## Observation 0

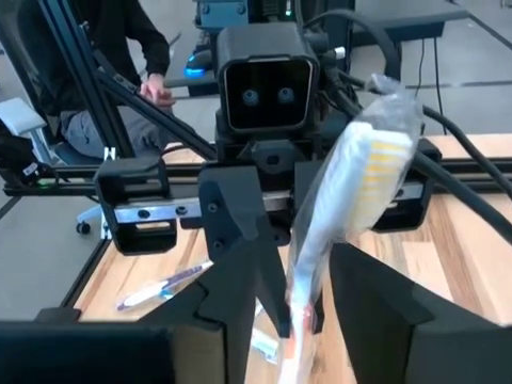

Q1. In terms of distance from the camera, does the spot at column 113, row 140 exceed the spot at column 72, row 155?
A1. no

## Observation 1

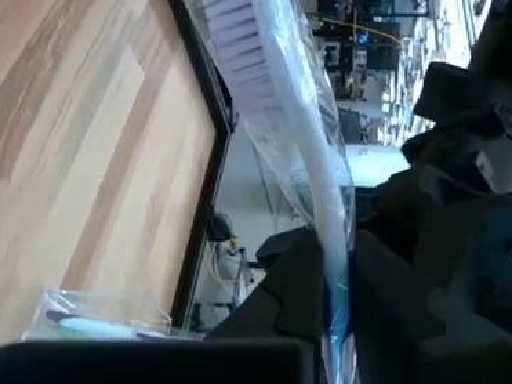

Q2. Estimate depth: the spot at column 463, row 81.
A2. approximately 242mm

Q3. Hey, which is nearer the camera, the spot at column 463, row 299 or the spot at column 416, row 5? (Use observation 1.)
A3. the spot at column 463, row 299

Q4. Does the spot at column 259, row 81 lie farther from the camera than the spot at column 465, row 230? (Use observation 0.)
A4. no

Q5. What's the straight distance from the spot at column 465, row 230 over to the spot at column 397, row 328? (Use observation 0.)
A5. approximately 522mm

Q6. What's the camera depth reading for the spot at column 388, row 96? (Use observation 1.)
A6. approximately 5339mm

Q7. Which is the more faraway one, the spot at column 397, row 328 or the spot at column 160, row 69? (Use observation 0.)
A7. the spot at column 160, row 69

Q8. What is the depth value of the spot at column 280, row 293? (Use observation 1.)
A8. approximately 73mm

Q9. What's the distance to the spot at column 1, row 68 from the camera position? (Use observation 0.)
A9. approximately 3251mm

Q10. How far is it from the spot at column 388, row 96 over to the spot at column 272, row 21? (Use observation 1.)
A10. approximately 5615mm

